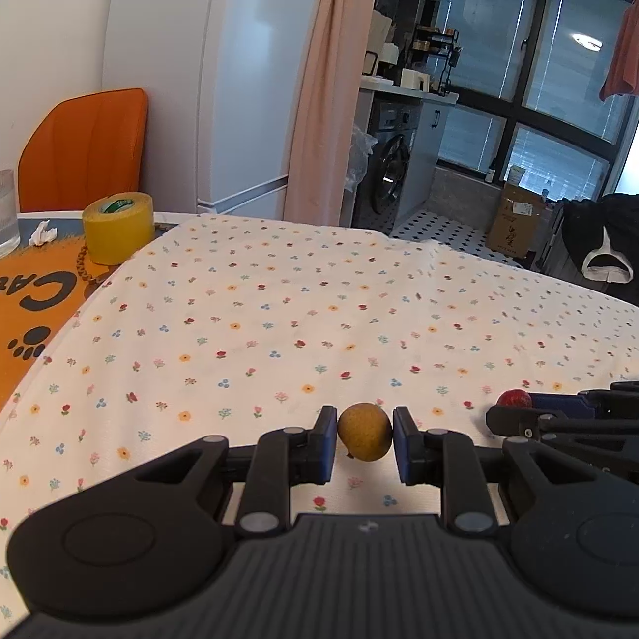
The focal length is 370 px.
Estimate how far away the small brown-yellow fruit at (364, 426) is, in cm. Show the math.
Actual span ≈ 2.5 cm
Opposite edges: (364, 402), (364, 461)
Span in the image = 461 - 402 = 59 px
Distance from the camera = focal length * actual span / span in the image = 370 * 2.5 / 59 = 15.7 cm
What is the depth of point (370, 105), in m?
1.27
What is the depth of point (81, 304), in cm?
24.6
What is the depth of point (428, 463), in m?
0.10
